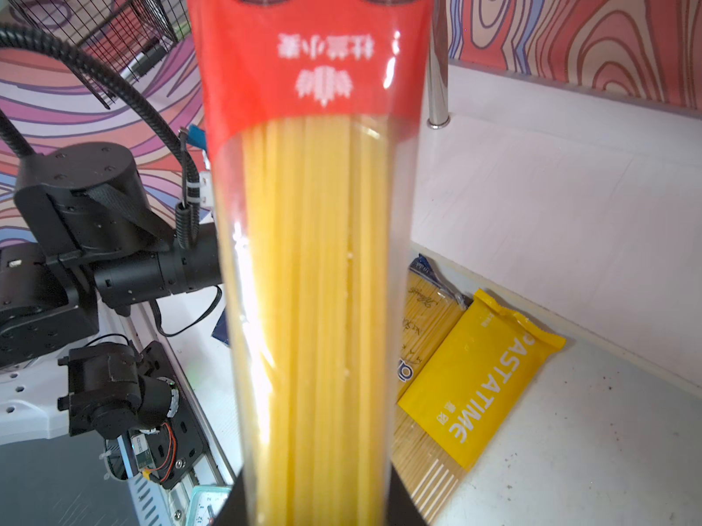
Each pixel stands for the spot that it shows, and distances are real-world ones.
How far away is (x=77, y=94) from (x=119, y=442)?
475 mm

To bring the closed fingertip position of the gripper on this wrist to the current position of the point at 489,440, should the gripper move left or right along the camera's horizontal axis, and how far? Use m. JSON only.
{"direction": "right", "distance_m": 0.149}

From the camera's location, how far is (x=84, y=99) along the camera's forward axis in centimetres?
38.8

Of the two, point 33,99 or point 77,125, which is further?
point 77,125

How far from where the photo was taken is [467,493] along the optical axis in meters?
0.306

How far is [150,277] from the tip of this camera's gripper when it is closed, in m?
0.217

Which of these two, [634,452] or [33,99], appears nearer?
[634,452]

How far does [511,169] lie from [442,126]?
11.7cm

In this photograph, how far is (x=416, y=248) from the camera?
37.9 centimetres

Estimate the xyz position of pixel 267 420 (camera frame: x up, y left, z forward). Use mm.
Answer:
(-27, 16, 53)

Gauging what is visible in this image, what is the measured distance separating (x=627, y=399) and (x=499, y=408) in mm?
124

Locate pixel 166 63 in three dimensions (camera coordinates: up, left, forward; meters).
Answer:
(0.299, 0.295, 0.438)

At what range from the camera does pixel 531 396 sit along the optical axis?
1.121 ft

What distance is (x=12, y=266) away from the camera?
0.198 m

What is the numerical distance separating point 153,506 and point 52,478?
19.6cm

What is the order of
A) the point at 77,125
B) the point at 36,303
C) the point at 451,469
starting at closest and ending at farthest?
the point at 36,303 → the point at 451,469 → the point at 77,125

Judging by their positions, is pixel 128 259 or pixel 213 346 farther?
pixel 213 346

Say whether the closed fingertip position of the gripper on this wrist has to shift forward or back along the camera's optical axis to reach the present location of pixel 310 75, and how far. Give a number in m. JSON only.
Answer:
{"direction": "back", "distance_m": 0.043}

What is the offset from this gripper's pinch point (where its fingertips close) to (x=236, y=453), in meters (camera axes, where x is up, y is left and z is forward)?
(-0.175, 0.134, 0.264)

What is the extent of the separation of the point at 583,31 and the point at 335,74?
0.614 metres

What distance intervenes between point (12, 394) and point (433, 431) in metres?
0.416

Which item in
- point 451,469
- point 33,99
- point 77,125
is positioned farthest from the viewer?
point 77,125

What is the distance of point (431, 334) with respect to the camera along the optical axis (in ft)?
1.198

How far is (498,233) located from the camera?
1.171 ft

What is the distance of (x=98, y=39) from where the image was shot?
35.7 centimetres

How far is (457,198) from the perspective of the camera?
15.28 inches

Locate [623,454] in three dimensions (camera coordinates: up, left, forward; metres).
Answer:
(-0.169, -0.255, 0.314)
